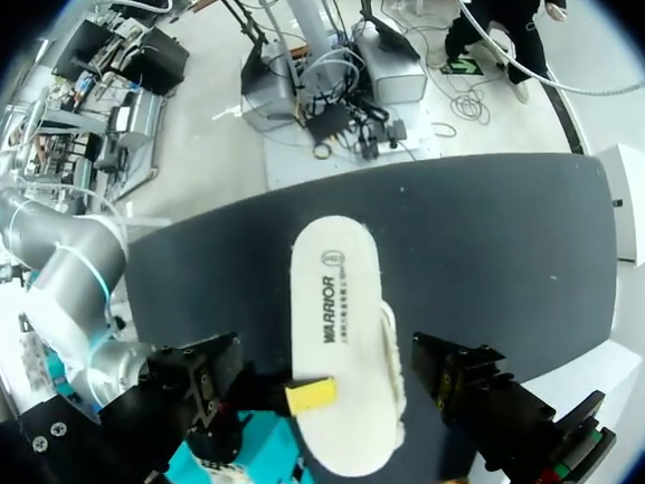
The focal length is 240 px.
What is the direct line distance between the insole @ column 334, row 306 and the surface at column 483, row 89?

Around 57.9 in, point to point.

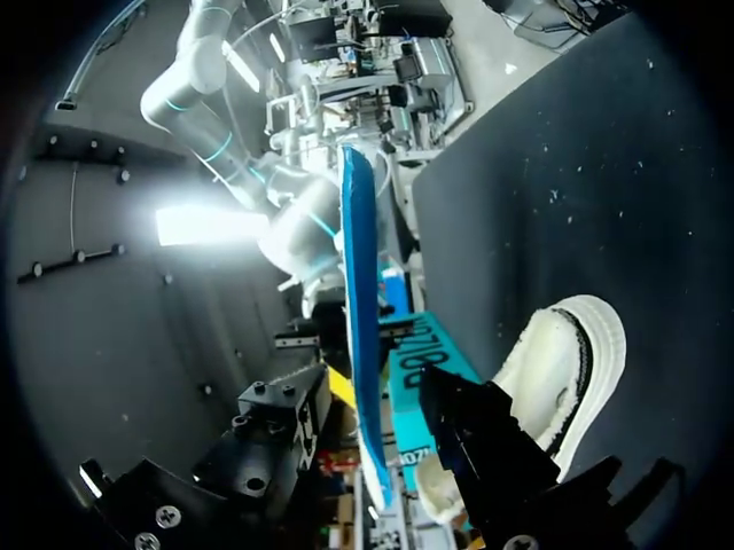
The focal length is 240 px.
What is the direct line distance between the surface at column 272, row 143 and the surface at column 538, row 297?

Around 60.5 in, point to point.

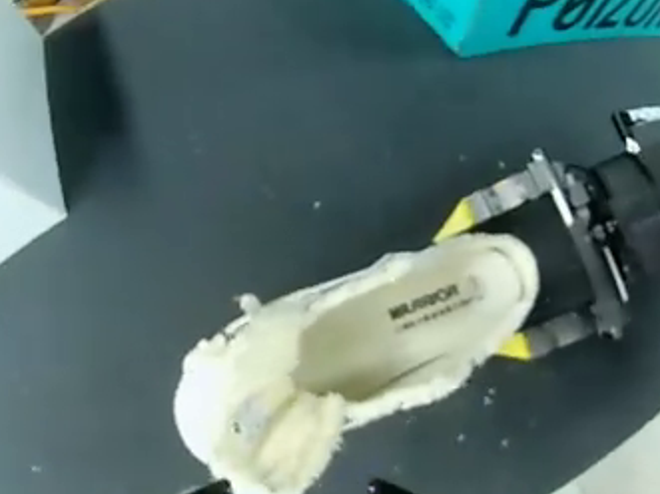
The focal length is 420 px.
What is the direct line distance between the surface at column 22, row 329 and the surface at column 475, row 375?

Around 15.2 in, point to point.

